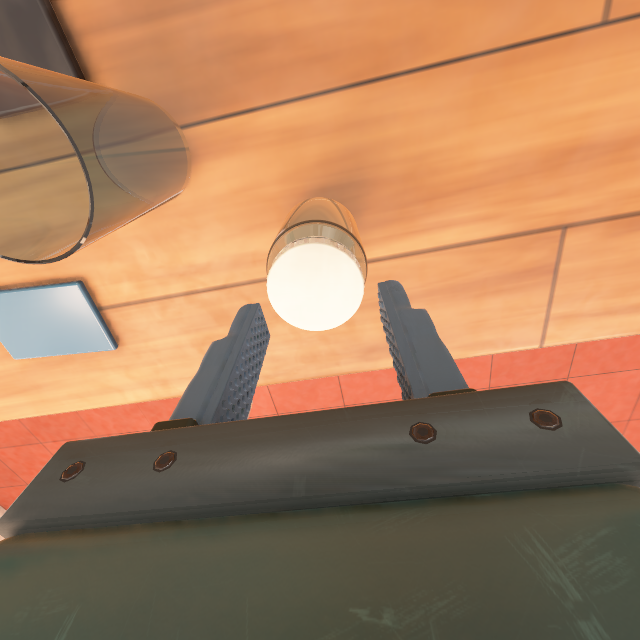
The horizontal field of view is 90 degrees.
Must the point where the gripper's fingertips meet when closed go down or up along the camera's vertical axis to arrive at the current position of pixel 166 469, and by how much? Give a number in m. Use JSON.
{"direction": "down", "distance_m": 0.034}

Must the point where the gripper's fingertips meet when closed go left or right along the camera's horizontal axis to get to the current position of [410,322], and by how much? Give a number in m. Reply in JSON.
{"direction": "right", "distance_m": 0.031}

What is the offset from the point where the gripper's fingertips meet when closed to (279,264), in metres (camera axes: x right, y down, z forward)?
(-0.023, -0.026, 0.020)

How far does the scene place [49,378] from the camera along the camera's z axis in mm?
368

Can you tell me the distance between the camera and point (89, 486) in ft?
0.201

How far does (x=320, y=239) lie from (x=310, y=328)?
0.178 ft

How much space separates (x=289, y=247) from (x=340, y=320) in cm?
5.3

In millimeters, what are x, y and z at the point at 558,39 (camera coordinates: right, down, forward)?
(155, -183, 206)

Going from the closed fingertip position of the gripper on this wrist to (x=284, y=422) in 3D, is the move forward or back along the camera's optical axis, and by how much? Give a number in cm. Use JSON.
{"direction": "back", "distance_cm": 8.7}

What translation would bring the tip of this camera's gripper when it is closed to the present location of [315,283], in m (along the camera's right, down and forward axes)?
(-0.003, -0.016, 0.026)

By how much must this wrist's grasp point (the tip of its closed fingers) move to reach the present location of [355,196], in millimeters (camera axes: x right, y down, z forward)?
(28, -96, 105)

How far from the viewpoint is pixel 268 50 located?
212 millimetres

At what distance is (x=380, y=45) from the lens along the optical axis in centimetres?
20.9

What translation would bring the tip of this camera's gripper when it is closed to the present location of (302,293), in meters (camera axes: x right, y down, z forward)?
(-0.011, -0.011, 0.029)

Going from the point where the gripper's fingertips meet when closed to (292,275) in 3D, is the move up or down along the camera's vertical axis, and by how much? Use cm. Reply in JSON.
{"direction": "up", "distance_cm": 2.0}

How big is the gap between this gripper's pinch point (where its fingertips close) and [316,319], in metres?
0.038

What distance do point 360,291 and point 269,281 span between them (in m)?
0.052

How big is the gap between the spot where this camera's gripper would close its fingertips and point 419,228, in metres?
0.162

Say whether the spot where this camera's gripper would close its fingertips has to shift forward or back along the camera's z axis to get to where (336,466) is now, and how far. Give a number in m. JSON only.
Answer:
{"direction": "back", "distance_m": 0.098}

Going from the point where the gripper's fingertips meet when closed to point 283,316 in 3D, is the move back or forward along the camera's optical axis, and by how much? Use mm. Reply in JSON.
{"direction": "forward", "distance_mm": 37}
